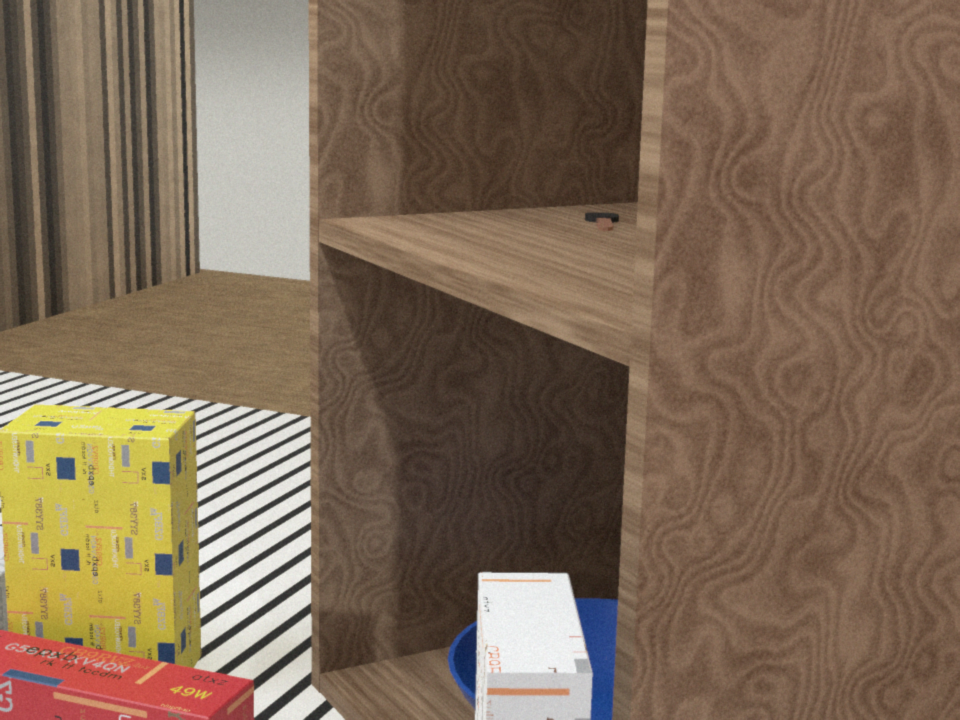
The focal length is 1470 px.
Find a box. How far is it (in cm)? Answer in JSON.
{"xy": [103, 529], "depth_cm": 83.5}
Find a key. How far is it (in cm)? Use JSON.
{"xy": [602, 220], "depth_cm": 80.5}
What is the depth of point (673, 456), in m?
0.55
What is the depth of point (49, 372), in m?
4.22
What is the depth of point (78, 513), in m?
0.83
